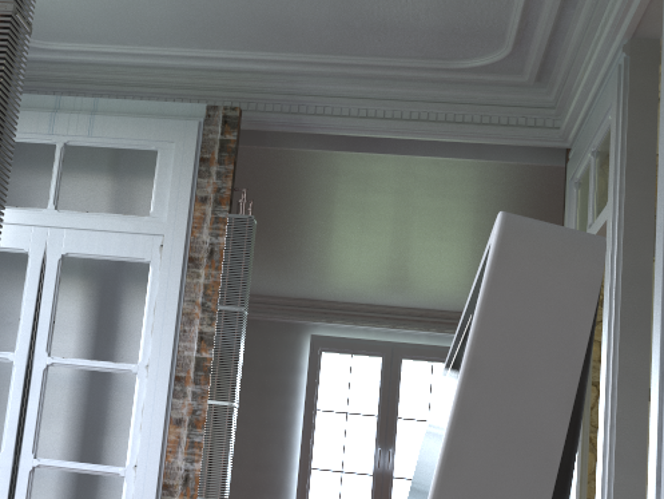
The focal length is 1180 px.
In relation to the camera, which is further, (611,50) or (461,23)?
(461,23)

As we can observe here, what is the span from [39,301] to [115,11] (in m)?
1.29

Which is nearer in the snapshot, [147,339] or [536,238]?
[536,238]

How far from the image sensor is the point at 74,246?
5080mm

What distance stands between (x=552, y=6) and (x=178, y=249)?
1820 mm

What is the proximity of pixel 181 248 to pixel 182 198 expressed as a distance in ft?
0.72

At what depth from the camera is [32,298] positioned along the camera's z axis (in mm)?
5042

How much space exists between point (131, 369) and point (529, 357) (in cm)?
482

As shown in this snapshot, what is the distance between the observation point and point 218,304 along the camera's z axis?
4988 mm

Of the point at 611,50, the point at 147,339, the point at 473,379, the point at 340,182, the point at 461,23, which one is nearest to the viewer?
the point at 473,379

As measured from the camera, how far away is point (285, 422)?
11402 mm

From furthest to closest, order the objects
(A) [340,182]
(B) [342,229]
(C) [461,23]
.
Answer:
(B) [342,229]
(A) [340,182]
(C) [461,23]

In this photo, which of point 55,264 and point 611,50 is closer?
point 611,50

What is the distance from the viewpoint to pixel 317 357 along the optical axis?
11.4m

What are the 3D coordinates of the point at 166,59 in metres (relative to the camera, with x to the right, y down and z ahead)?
(-0.74, -0.85, 5.27)

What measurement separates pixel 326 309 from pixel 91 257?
6.53 m

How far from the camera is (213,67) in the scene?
5278 mm

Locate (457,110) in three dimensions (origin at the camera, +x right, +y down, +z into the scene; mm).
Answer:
(556, -622, 5374)

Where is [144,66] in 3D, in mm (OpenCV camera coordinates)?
(-862, -846, 5398)

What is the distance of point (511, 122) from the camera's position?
17.6 feet

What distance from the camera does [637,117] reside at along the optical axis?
4.09 metres

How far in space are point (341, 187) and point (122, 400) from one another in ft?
8.05

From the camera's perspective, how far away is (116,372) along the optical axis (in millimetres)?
4972
